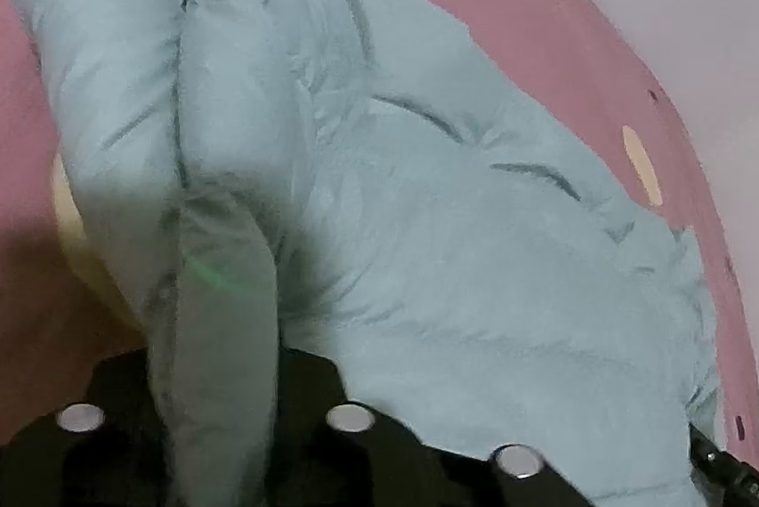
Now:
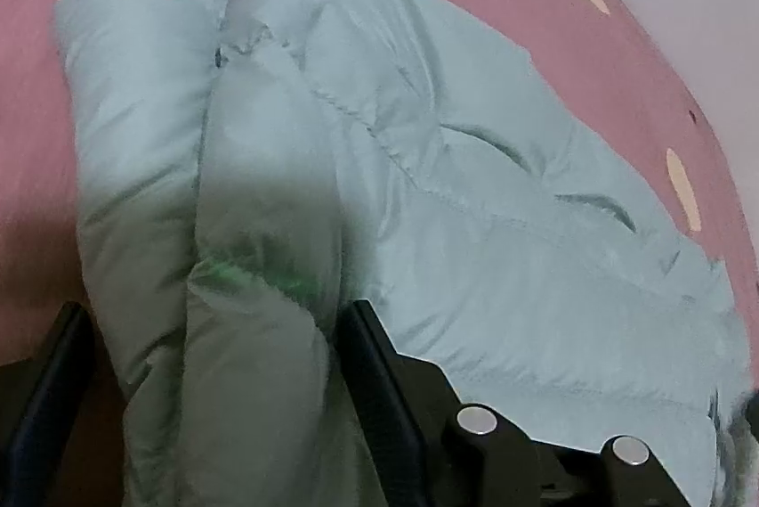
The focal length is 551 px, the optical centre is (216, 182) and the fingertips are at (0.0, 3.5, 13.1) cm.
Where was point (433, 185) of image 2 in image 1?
[352, 150]
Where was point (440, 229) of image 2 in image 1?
[363, 195]
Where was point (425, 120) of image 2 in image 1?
[352, 89]
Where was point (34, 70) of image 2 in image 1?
out of view
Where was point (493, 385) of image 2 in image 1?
[406, 335]
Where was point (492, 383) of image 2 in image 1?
[405, 333]
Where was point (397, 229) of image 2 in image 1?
[316, 184]
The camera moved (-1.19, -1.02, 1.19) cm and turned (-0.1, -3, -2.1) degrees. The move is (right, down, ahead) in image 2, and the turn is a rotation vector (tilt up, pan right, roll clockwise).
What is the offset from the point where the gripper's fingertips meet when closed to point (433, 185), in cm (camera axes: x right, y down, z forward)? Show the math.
Match in image 1: (352, 150)
Lens distortion: too large to triangulate
Depth ≈ 18.4 cm
Right of the camera ≈ 7.7 cm
Down from the camera ≈ 0.1 cm
Offset = (right, down, depth) − fingertips = (7.7, 0.1, 18.4) − (0.0, 3.5, 13.1) = (7.7, -3.4, 5.3) cm
Between the fingers? no
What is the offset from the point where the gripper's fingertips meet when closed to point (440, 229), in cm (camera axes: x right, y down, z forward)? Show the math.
Match in image 1: (363, 195)
Lens distortion: too large to triangulate
Depth ≈ 17.2 cm
Right of the camera ≈ 7.5 cm
Down from the camera ≈ 1.6 cm
Offset = (right, down, depth) − fingertips = (7.5, 1.6, 17.2) − (0.0, 3.5, 13.1) = (7.5, -1.9, 4.1) cm
Between the fingers? no
